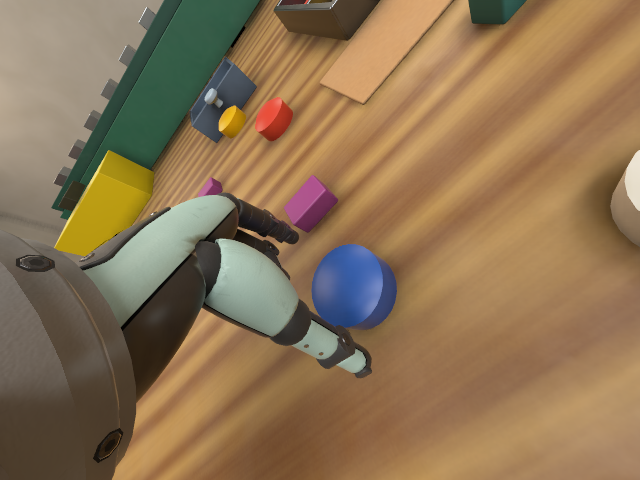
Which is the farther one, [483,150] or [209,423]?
[209,423]

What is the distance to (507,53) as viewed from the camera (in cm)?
16.8

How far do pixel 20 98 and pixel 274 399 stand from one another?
2.90 meters

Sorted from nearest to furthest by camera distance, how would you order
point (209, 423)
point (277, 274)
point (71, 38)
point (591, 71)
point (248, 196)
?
1. point (277, 274)
2. point (591, 71)
3. point (209, 423)
4. point (248, 196)
5. point (71, 38)

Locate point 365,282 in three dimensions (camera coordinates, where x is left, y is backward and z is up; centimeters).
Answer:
(-2.7, -14.4, -2.6)

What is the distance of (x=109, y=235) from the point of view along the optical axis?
74.8cm

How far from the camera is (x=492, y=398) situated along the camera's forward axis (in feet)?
0.37

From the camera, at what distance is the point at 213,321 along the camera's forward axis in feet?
0.92

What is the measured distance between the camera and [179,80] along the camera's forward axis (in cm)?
72.9

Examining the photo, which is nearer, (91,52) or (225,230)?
(225,230)

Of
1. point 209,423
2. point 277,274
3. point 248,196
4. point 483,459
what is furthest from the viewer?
point 248,196

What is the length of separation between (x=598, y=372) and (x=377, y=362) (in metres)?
0.10

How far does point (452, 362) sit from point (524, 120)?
15.0 centimetres

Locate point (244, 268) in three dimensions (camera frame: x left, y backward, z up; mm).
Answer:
(24, -75, -9)

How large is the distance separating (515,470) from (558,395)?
3.6 centimetres

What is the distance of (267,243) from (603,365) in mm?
165

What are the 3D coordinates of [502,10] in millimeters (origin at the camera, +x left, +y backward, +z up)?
(-130, -169, 164)

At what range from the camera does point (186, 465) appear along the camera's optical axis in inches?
8.82

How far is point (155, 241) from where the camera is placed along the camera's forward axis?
0.06 meters

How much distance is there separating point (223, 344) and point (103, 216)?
72.9cm

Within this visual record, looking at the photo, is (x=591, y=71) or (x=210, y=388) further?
(x=210, y=388)

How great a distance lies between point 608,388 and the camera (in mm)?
93

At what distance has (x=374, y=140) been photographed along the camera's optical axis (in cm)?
21.9
